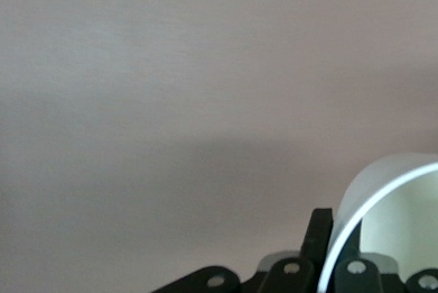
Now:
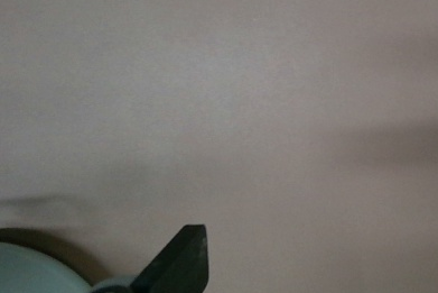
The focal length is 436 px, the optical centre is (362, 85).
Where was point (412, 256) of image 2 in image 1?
[77, 164]
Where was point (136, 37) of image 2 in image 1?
out of view
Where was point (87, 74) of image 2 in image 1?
out of view
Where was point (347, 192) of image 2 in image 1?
out of view
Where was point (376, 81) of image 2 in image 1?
out of view
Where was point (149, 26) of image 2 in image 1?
out of view
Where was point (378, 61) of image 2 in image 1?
out of view
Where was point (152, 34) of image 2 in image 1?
out of view
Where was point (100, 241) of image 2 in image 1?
out of view
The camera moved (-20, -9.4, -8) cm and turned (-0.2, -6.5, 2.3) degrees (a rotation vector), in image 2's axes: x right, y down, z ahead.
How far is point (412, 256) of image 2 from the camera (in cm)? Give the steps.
In image 1: (77, 164)
Lens distortion: small
With the camera's turn undone = (77, 164) rotated by (0.2, 6.5, -2.3) degrees = (146, 167)
Disparity in x = 146 − 412 = -266 px
Pixels from centre = 146 − 362 = -216 px
Depth = (focal length × move right − pixels from centre × move ahead) ÷ disparity = (436 × (-20) − (-216) × (-8)) ÷ (-266) = (-8720 − 1728) ÷ (-266) = -10448 ÷ (-266) = 39.3 cm
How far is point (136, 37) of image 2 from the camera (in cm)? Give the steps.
In image 1: out of view, so can't triangulate
Estimated depth ≈ 38.2 cm
